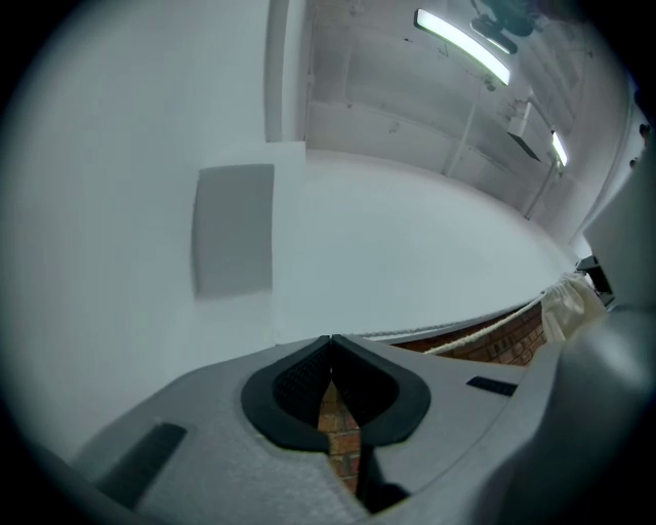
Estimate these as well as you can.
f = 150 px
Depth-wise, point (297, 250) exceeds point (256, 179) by 16.7 centimetres.
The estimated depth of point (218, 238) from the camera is 23.5 centimetres.
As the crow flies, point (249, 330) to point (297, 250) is 23.0 centimetres.
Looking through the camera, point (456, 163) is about 143.6 centimetres away.
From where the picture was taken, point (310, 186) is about 69.4 centimetres away.
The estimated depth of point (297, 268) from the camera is 36.1 centimetres.
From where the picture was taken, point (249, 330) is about 22.0 centimetres away.
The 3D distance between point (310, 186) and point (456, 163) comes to 207.0 centimetres.
